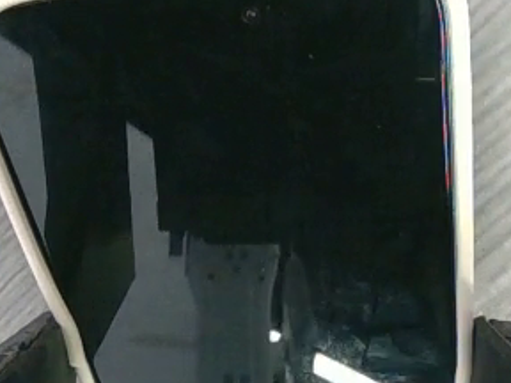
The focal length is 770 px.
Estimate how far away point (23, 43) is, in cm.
11.0
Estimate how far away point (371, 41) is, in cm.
11.1
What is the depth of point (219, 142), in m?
0.120
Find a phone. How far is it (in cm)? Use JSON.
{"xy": [213, 78], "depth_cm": 11.4}
